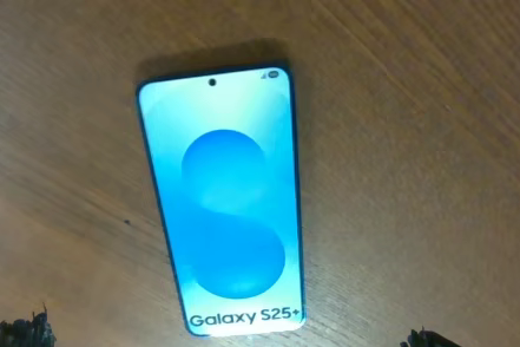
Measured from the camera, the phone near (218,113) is 18.8cm away.
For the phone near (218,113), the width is 7.4cm.
